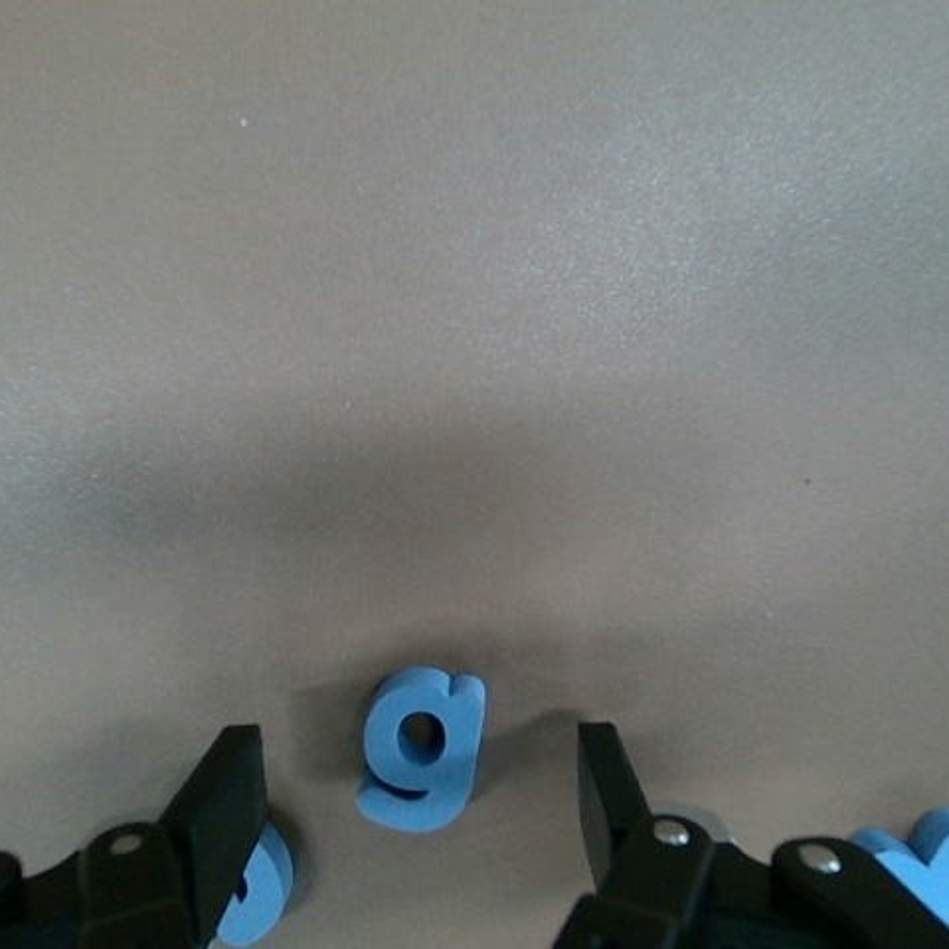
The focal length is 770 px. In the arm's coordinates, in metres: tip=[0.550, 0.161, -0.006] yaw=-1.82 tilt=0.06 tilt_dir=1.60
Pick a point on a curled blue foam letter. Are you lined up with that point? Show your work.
Curled blue foam letter: at (418, 779)
Spot straight below the gripper: (418, 756)
Gap right in the picture: about 0.001 m
Gap up in the picture: about -0.001 m
Picture right, in the arm's axes = (cos(yaw), sin(yaw)) = (cos(-1.82), sin(-1.82)) = (-0.247, -0.969)
Picture up, in the arm's axes = (-sin(yaw), cos(yaw)) = (0.969, -0.247)
Move = gap right * picture right + gap up * picture up = 0.001 * (-0.247, -0.969) + (-0.001) * (0.969, -0.247) = (-0.001, -0.001) m
Goal = tip + move = (0.550, 0.161) + (-0.001, -0.001) = (0.549, 0.160) m
Distance to move = sqrt((-0.001)^2 + (-0.001)^2) = 0.001 m
Lined up (within 0.02 m)? 0.001 < 0.02, so yes
